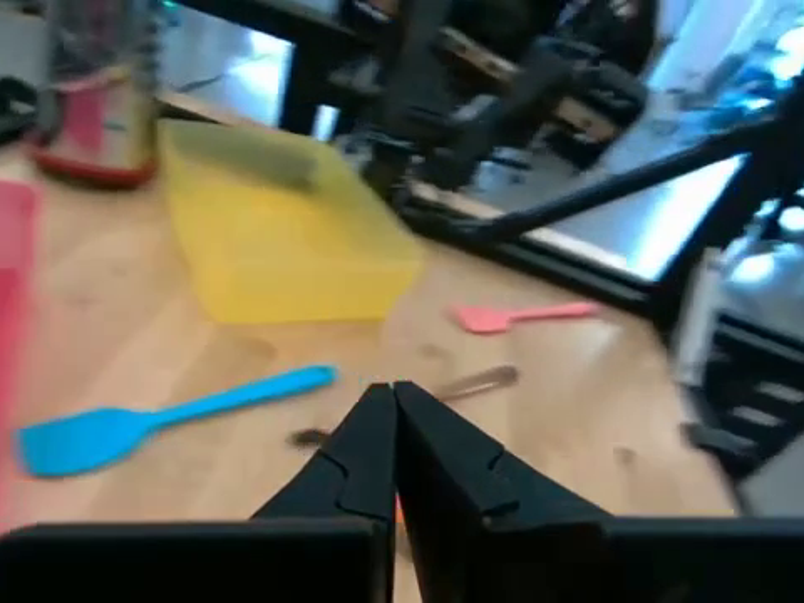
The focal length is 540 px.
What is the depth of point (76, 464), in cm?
28.9
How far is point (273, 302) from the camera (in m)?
0.42
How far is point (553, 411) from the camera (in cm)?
44.6
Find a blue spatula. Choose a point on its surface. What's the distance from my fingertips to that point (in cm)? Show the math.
Where the fingertips would meet: at (386, 402), depth ≈ 11.0 cm
Blue spatula: at (168, 417), depth ≈ 32.9 cm
Forward = object depth − fingertip depth = 32.9 − 11.0 = 21.9 cm
Right of the fingertips ≈ -11.2 cm
Down from the fingertips ≈ 4.8 cm
Total distance = √(forward² + right² + down²) = √(21.9² + (-11.2)² + 4.8²) = 25.1 cm
